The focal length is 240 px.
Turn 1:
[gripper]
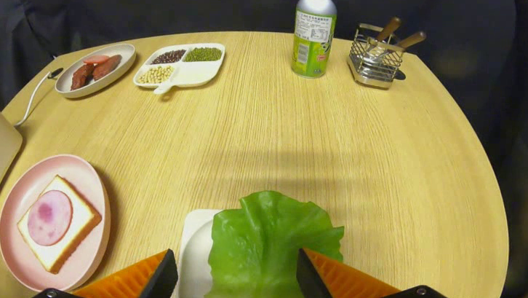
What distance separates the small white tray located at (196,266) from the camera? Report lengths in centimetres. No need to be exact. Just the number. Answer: 18
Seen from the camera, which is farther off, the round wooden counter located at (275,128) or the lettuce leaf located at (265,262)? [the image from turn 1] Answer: round wooden counter
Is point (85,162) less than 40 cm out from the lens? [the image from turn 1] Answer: yes
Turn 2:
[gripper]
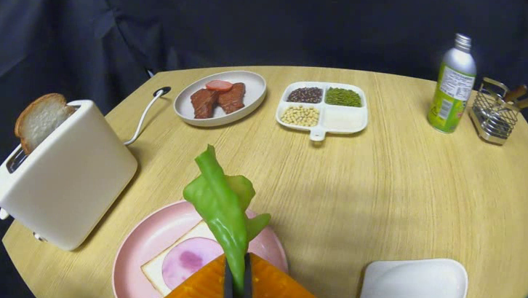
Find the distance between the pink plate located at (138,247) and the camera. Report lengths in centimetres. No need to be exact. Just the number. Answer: 24
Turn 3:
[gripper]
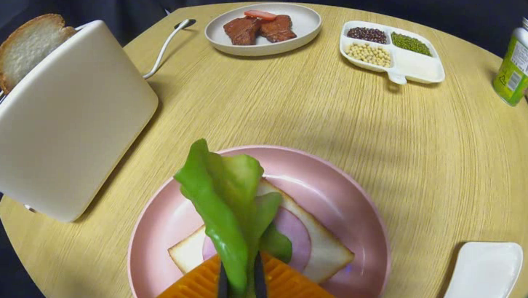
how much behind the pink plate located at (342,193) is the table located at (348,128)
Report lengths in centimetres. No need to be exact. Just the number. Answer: 6
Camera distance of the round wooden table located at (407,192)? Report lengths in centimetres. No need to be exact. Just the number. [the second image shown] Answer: 27
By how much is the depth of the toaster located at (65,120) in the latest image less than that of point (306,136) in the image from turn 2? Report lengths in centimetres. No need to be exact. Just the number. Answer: 22
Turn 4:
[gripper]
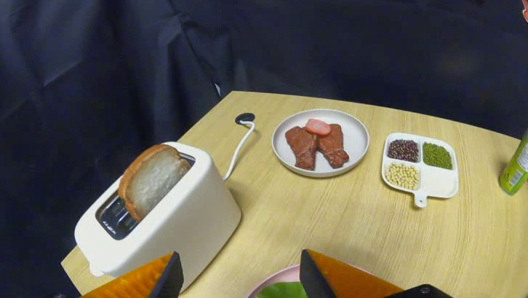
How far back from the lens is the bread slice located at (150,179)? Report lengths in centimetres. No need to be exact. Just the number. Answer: 23
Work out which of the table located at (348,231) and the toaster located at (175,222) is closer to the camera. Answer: toaster
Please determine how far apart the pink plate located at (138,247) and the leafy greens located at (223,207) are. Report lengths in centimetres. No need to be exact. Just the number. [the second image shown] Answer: 19
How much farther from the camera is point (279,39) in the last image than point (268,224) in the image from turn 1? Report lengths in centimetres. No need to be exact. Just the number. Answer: 59
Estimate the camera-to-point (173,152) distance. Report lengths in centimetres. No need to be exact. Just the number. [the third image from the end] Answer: 40
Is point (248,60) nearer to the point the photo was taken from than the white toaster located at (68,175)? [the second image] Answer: no
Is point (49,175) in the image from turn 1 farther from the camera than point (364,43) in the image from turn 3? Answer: no
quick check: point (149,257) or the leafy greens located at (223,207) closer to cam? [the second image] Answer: leafy greens located at (223,207)
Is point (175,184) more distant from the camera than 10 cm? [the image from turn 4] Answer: yes
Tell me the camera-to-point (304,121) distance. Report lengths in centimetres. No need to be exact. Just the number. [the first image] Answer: 31
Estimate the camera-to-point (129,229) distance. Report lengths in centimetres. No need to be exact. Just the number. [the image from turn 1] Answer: 21
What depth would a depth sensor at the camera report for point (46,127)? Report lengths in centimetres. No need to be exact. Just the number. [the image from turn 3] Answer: 15
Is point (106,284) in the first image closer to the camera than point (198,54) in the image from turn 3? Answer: yes
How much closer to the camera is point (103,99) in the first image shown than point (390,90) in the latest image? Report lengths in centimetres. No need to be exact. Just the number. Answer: 26
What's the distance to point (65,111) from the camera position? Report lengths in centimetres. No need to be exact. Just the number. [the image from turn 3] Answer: 16
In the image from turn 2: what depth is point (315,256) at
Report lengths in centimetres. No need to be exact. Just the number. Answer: 23
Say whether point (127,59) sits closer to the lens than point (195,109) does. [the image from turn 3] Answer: yes
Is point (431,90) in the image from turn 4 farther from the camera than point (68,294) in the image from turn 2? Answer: yes
